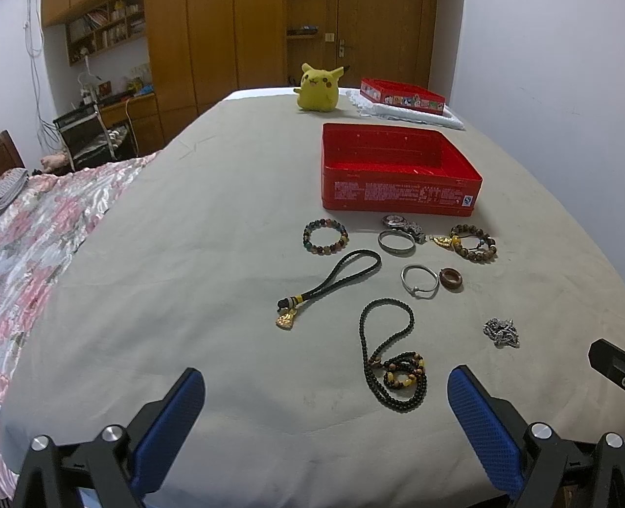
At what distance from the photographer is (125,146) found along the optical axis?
2.113m

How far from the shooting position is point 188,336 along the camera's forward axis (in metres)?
0.279

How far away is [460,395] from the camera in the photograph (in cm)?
9.1

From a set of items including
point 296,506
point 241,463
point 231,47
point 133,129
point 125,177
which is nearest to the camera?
point 296,506

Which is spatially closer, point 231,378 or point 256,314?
point 231,378

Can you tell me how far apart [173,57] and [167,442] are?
8.645 feet

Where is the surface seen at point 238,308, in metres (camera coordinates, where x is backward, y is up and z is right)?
(-0.306, -0.057, -0.078)

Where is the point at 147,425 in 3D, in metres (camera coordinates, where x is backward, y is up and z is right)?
(-0.067, -0.048, -0.049)

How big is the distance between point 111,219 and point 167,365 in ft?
1.150

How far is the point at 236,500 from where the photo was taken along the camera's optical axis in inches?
6.61

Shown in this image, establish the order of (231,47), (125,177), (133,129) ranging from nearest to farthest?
1. (125,177)
2. (231,47)
3. (133,129)

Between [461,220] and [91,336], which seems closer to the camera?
[91,336]

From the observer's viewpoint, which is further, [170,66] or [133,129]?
[133,129]

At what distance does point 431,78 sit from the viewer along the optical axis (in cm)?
241.7

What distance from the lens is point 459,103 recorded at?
1949 millimetres

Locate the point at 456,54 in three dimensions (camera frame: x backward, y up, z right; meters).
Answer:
(-1.817, 1.642, 1.114)

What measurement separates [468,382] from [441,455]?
0.164 metres

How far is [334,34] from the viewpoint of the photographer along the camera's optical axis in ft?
7.348

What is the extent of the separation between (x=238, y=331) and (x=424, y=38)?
310.2cm

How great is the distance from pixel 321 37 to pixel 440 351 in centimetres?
258.5

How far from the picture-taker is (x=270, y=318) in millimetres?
297

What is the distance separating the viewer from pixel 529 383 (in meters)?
0.225

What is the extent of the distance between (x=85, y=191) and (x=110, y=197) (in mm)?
298
